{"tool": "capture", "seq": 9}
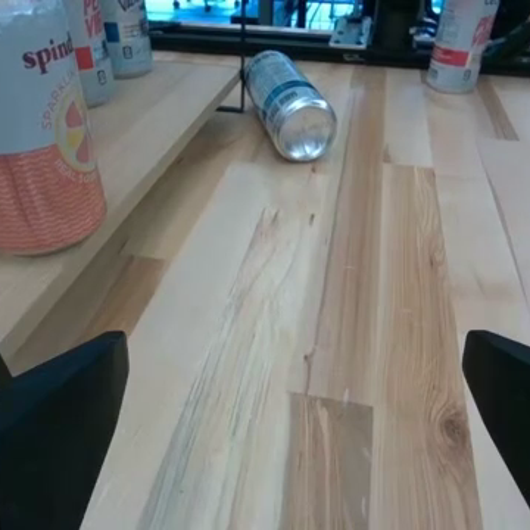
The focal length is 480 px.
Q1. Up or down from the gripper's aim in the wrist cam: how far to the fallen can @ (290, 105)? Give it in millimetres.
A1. 50 millimetres up

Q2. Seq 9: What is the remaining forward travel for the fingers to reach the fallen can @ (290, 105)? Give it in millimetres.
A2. approximately 338 millimetres

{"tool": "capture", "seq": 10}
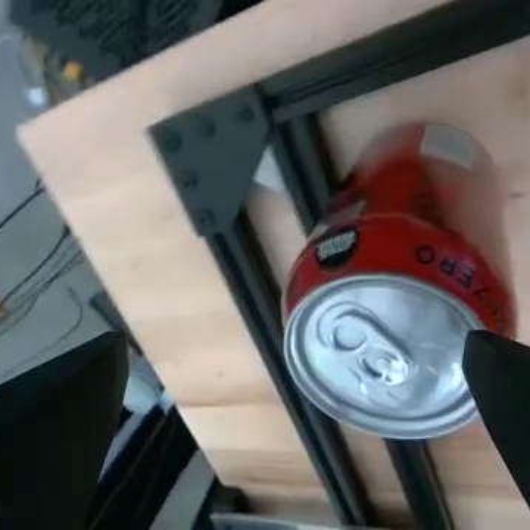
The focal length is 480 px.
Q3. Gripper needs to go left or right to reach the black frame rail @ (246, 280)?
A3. left

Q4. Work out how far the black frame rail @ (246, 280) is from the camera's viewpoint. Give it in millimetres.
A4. approximately 321 millimetres

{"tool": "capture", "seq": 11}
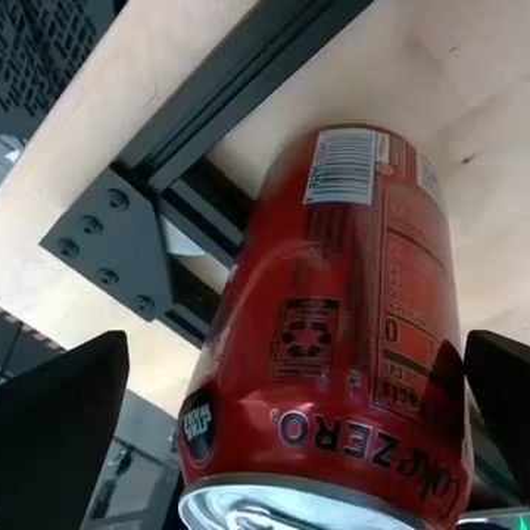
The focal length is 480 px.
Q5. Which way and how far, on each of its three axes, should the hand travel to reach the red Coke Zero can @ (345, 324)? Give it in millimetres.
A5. 9 millimetres to the right; 12 millimetres up; 9 millimetres back

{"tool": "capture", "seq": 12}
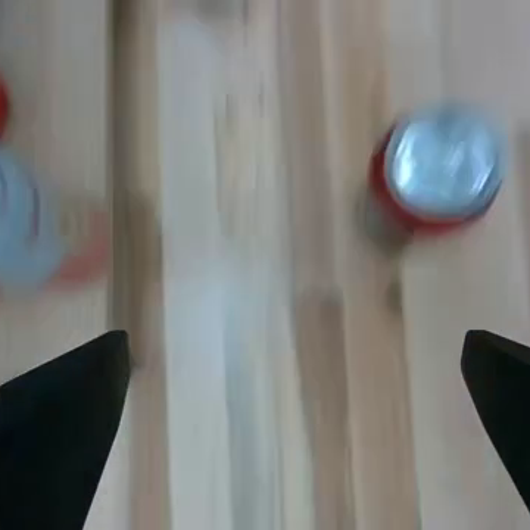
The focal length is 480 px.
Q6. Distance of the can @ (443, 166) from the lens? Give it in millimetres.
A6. approximately 262 millimetres

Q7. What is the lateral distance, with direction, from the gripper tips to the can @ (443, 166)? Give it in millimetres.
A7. 95 millimetres to the right

